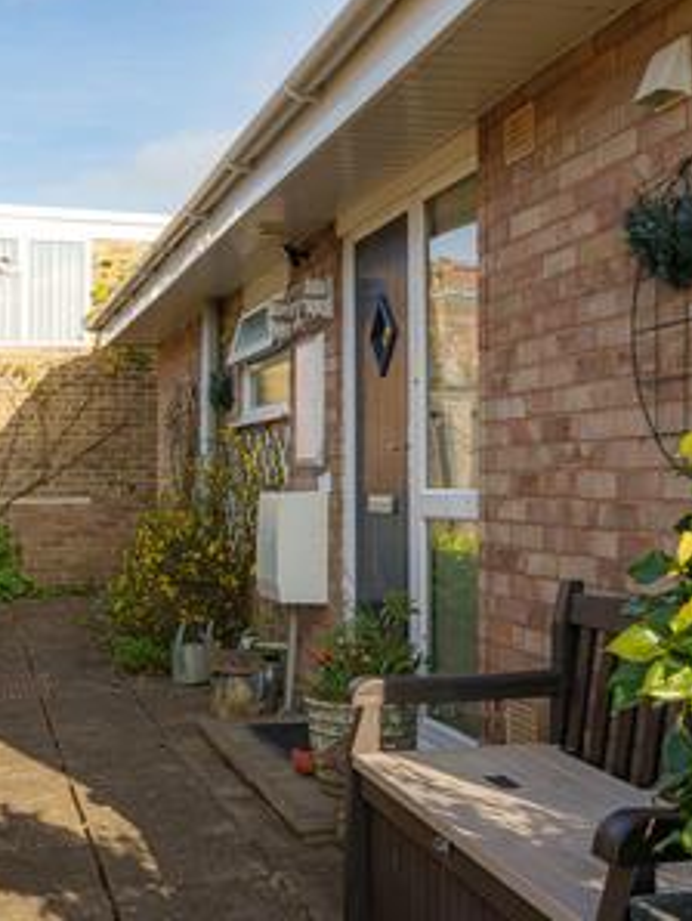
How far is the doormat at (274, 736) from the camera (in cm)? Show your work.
Endpoints: (247, 725), (308, 725)
Physical span ≈ 30.1 cm
Span in pixels = 308 − 247 = 61 px
Focal length ≈ 1220 px
Distance = focal length × physical span / span in pixels = 1220 × 30.1 / 61 = 602.0 cm
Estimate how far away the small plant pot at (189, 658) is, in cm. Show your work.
Endpoints: (193, 623), (189, 685)
Physical span ≈ 38.9 cm
Span in pixels = √((193 − 189)² + (685 − 623)²) = 62 px
Distance = focal length × physical span / span in pixels = 1220 × 38.9 / 62 = 765.5 cm
